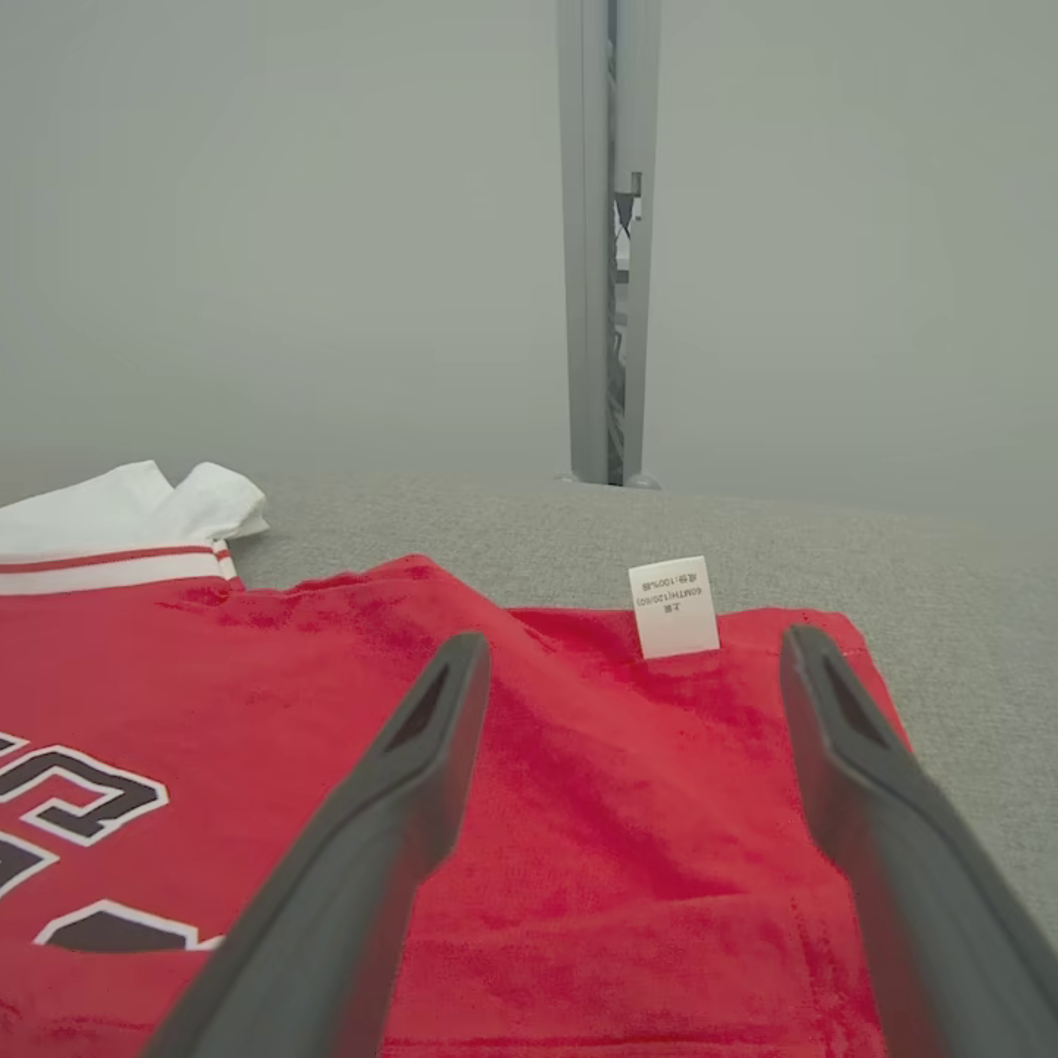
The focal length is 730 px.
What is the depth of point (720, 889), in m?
0.17
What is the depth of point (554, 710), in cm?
20.2
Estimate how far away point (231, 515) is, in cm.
29.6
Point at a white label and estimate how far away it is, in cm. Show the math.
Location: (673, 604)
Opposite edges: (667, 562), (681, 652)
Size in pixels = sqrt((681 - 667)**2 + (652 - 562)**2) = 91 px
True size ~ 2.9 cm
Depth = focal length * true size / size in pixels = 730 * 2.9 / 91 = 23.3 cm
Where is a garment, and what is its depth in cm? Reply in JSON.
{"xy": [27, 732], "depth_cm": 20.4}
